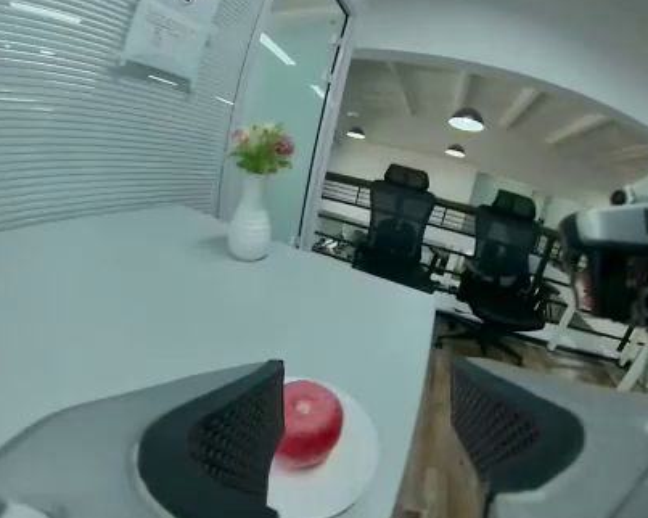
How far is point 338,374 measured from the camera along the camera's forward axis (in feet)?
1.00

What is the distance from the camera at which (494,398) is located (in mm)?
58

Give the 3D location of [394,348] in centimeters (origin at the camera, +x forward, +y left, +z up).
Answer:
(36.3, -10.8, -14.4)

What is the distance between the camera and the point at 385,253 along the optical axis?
1.82 m

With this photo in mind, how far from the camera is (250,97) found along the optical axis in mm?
1162

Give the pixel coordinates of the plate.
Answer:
[338,470]

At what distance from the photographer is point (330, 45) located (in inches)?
61.92

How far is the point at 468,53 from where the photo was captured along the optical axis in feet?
4.32

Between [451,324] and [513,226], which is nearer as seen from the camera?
[513,226]

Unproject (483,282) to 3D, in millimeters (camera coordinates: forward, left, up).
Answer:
(1530, -1152, -188)

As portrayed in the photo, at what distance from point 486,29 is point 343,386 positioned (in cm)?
253.0

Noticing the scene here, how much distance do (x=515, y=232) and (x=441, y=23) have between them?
1.86m

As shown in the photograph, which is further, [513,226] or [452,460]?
[513,226]

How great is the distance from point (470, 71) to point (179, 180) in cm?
222.5

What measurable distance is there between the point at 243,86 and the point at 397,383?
52.45 inches

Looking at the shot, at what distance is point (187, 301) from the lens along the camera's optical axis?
0.39 metres

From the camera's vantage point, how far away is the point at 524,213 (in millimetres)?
1339

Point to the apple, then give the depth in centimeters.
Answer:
(311, 419), 17.1 centimeters

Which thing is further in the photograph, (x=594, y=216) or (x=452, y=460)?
(x=452, y=460)
